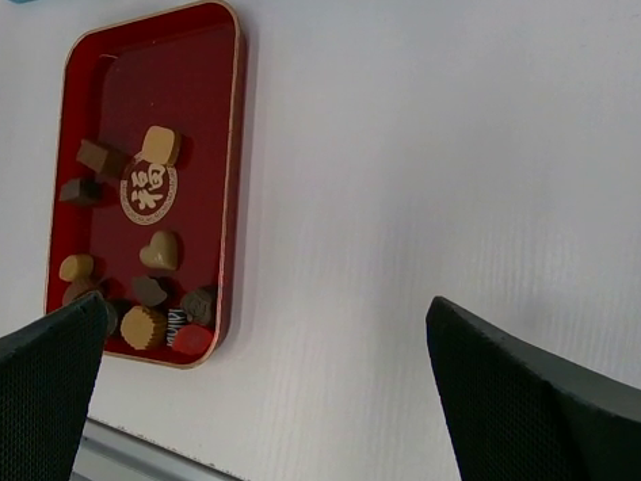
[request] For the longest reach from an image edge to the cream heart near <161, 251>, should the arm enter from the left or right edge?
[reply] right
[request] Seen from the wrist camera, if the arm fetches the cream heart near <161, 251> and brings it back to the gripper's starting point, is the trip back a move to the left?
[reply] no
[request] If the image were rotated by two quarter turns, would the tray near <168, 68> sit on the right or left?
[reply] right
